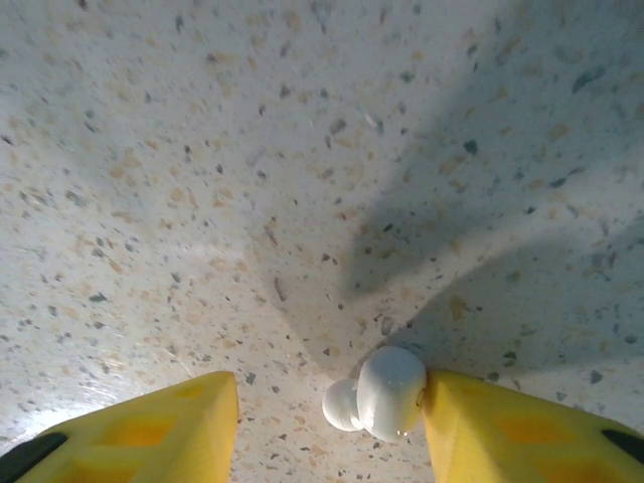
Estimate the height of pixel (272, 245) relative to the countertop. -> 0.0 centimeters.
